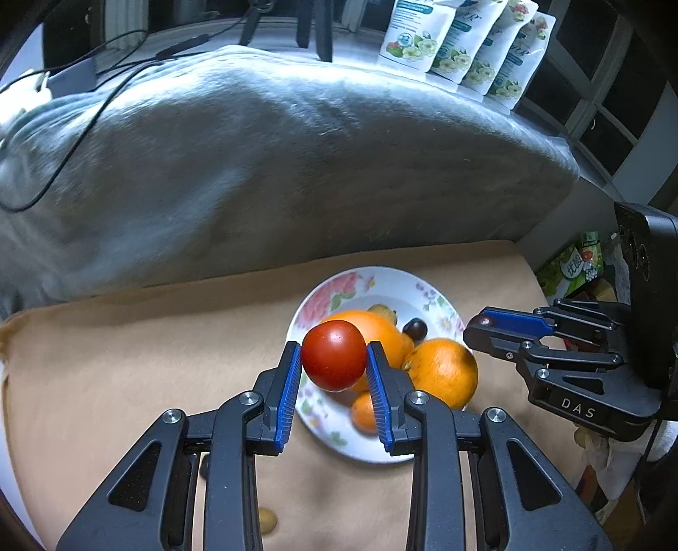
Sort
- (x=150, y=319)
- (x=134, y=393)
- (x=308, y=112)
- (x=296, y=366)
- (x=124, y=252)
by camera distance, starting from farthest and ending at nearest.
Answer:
(x=150, y=319) → (x=134, y=393) → (x=124, y=252) → (x=308, y=112) → (x=296, y=366)

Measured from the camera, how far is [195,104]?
10.7cm

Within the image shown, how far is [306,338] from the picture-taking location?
0.114m

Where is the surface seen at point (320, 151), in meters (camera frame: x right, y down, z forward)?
(-0.008, -0.081, 0.149)

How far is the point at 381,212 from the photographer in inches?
8.93

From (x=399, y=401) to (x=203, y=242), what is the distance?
0.548 feet

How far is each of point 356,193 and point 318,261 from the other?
90 mm

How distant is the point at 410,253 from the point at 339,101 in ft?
0.662

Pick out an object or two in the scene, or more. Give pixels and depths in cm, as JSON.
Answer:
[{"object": "floral plate", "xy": [339, 293], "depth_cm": 24.4}, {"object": "red tomato", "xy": [334, 355], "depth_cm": 10.4}]

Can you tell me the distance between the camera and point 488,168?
206mm

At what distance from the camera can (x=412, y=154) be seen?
176mm

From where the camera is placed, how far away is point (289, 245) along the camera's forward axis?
218mm

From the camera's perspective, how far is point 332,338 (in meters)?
0.108

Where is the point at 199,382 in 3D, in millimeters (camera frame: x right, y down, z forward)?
(-119, 89, 198)

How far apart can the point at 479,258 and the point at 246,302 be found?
306 millimetres

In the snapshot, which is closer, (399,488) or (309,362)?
(309,362)

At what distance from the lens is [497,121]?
6.71 inches

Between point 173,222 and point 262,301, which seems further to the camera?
point 262,301
